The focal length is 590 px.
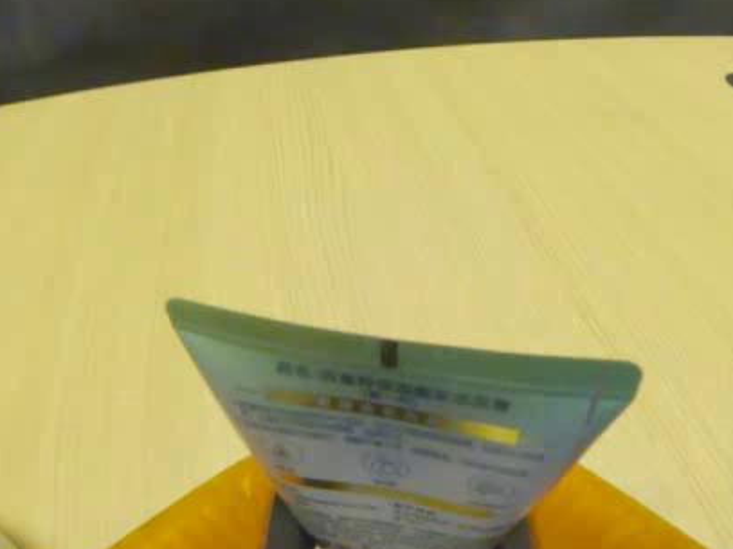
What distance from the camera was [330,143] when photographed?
1.558 ft

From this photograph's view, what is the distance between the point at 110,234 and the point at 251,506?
0.331 metres

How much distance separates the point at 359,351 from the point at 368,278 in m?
0.285

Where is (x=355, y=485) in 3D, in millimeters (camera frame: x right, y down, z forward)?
(-2, 40, 89)

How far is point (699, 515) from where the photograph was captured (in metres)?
0.222

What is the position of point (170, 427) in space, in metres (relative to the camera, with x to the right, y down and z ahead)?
(-0.101, 0.093, 0.278)

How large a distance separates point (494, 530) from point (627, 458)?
19.9 centimetres

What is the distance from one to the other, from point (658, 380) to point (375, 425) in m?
0.265

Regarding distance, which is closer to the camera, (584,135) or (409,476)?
(409,476)

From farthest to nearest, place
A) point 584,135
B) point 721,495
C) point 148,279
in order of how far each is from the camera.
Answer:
point 584,135 → point 148,279 → point 721,495

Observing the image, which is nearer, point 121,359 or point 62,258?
point 121,359

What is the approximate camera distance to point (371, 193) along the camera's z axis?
41.9 centimetres

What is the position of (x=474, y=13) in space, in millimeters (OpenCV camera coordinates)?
(155, -424, 740)

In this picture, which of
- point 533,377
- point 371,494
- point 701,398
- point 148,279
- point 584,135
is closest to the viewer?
point 533,377

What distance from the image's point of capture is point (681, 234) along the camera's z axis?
368 mm

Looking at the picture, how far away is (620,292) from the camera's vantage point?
33.5 centimetres

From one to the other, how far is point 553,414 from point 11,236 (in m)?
0.441

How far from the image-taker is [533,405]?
0.068 m

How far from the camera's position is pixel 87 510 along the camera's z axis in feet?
0.783

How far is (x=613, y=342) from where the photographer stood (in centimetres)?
30.8

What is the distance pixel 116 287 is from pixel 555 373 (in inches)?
13.45

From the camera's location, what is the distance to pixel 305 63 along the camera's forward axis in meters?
0.605

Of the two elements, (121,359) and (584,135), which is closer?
(121,359)
